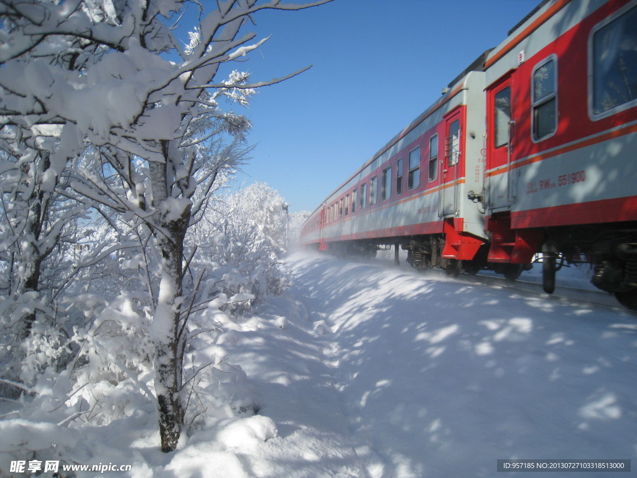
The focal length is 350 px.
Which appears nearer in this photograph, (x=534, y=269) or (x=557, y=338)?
(x=557, y=338)

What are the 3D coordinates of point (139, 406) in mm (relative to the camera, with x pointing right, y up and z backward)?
(-1290, -1209, -2555)

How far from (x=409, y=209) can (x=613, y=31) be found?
5202 mm

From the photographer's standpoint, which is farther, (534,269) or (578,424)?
(534,269)

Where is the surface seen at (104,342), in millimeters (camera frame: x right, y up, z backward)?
(-1816, -880, -3012)

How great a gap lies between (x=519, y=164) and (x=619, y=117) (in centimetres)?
154

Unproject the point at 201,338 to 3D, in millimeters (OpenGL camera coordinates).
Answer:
(-1403, -1194, -4238)

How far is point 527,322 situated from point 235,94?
207 inches

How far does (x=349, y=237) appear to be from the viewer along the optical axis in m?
14.4

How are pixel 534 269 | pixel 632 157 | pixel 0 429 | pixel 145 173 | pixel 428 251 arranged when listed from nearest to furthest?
pixel 0 429 < pixel 145 173 < pixel 632 157 < pixel 428 251 < pixel 534 269

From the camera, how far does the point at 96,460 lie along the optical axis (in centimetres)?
172

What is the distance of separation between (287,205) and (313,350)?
3144 centimetres

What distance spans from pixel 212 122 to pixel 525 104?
463cm

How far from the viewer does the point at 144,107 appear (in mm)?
1312

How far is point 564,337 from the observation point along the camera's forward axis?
3105 mm

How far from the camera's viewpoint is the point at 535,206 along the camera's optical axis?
439 centimetres

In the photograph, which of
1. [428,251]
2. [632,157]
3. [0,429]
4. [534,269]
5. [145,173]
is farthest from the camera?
[534,269]

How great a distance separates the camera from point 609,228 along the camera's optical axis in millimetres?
3752

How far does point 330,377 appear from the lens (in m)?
4.04

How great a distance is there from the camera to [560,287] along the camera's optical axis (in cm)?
567

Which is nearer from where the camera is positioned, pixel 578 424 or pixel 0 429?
pixel 0 429

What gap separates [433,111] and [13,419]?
304 inches

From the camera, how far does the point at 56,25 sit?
133 cm
